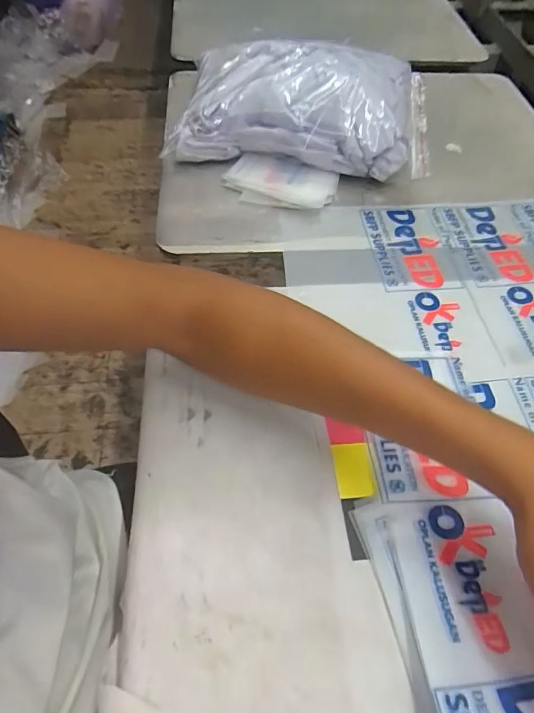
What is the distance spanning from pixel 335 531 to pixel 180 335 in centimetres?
17.9

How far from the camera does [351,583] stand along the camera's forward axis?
0.307 m

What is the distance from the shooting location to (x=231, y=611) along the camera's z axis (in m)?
0.298

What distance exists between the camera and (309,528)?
0.323 m

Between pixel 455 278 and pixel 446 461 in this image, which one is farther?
pixel 455 278

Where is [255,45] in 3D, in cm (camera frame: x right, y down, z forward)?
(-1.5, -40.4, 56.3)

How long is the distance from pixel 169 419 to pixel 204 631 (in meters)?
0.153

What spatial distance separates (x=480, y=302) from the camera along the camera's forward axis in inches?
17.95

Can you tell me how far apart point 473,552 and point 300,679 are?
0.141 metres

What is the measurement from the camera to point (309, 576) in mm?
308

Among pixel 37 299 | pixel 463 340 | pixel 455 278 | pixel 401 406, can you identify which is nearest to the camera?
pixel 37 299

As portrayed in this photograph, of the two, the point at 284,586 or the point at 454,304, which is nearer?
the point at 284,586

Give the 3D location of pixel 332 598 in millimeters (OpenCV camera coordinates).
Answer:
(44, 162, 302)

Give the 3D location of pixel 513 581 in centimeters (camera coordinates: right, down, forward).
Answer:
(16.1, 14.6, 29.4)

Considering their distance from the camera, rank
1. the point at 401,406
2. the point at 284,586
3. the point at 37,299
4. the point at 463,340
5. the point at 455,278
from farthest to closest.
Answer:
the point at 455,278, the point at 463,340, the point at 284,586, the point at 401,406, the point at 37,299

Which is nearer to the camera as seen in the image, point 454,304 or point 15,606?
point 15,606

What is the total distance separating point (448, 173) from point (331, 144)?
6.72 inches

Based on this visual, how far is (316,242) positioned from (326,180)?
0.096 meters

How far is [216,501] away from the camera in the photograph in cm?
33.3

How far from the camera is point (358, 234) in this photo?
502 millimetres

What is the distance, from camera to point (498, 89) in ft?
2.264

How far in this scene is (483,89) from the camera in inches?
27.29

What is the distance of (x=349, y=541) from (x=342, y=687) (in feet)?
0.278
